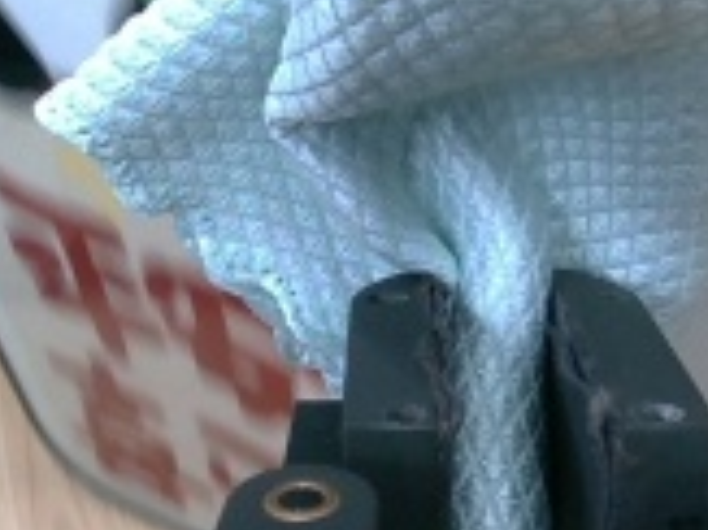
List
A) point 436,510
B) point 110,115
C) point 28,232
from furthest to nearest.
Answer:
1. point 28,232
2. point 110,115
3. point 436,510

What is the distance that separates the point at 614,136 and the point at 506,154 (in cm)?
1.1

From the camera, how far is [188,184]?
0.10 meters

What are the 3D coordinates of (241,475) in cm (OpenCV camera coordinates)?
(-2.9, 5.4, 24.2)

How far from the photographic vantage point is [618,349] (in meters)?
0.08

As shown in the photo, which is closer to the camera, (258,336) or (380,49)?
(380,49)

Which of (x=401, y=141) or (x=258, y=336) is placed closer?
(x=401, y=141)

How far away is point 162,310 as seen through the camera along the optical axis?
21.3 centimetres

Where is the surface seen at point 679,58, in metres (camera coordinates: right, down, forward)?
(0.028, -0.018, 0.081)

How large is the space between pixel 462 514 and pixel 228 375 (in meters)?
0.14

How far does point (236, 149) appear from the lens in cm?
9.9

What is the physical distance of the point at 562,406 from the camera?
84 mm

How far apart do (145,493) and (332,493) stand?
0.23 m

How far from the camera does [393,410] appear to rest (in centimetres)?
7.5

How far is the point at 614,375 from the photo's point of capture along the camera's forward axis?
77mm

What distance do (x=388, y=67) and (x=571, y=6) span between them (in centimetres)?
1.6

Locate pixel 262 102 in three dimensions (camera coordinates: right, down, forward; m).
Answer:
(-0.009, -0.016, 0.095)

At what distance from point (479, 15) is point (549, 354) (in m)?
0.03

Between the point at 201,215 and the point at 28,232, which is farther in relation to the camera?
the point at 28,232

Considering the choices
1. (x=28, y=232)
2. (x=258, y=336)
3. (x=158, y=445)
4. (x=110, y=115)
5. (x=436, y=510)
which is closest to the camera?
(x=436, y=510)

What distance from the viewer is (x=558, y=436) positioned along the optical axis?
0.09 meters

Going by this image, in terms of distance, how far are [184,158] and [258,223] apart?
0.037ft

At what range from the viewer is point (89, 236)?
0.21 m
